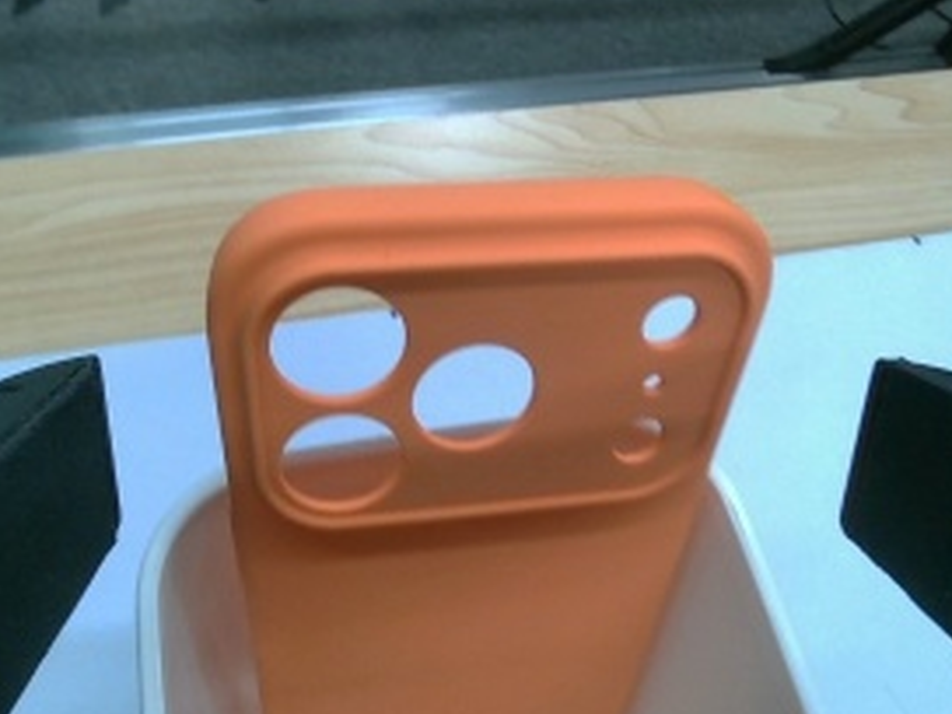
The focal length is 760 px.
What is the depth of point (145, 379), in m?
0.236
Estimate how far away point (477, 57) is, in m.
1.319
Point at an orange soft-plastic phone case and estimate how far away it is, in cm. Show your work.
Position in the image: (456, 558)
Edges: (229, 486), (705, 486)
Apparent size = 705 − 229 = 476 px
Actual size ≈ 7.4 cm
Depth = focal length × actual size ÷ apparent size = 760 × 7.4 ÷ 476 = 11.8 cm
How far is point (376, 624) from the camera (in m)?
0.128
